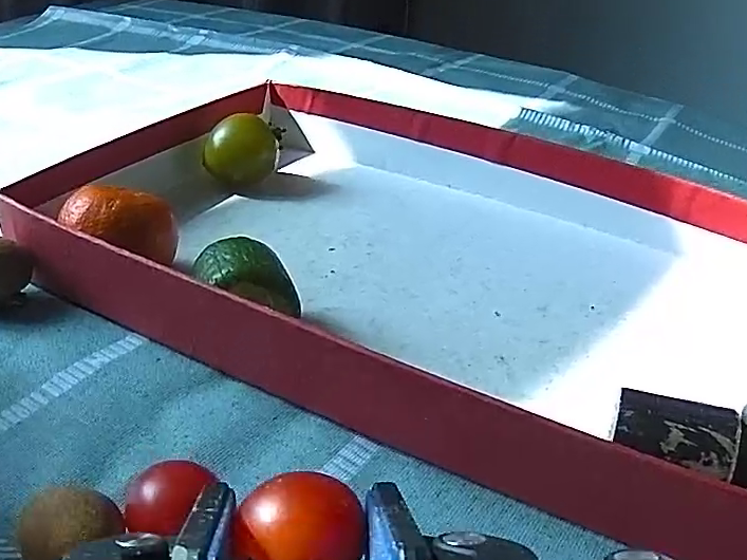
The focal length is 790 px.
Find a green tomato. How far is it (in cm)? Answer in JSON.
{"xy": [239, 151], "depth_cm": 35.6}
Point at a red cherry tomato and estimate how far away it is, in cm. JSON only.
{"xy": [297, 537], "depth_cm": 12.0}
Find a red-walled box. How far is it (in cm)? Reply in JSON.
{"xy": [485, 280], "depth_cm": 30.3}
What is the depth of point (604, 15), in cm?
110.6
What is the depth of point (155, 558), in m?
0.096
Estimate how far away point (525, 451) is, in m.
0.193
